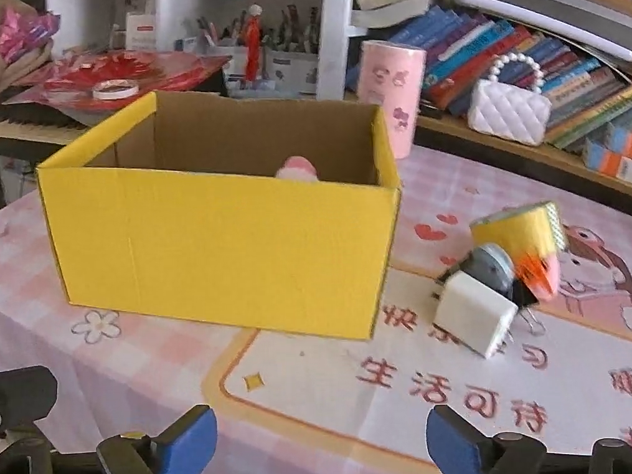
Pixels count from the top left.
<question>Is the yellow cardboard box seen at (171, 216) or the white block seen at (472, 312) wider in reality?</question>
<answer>the yellow cardboard box</answer>
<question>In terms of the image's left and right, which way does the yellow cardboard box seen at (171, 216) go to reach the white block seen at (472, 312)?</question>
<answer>right</answer>
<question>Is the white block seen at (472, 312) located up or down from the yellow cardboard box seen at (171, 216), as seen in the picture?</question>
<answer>down</answer>
